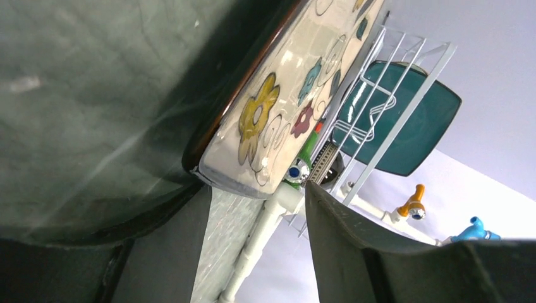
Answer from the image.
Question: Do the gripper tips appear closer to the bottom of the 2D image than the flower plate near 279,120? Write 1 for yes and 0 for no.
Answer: 1

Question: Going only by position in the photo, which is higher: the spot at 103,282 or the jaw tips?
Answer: the jaw tips

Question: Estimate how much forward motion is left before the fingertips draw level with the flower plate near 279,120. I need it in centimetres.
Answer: 3.4 cm

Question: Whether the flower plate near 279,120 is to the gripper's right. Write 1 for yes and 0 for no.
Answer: 1

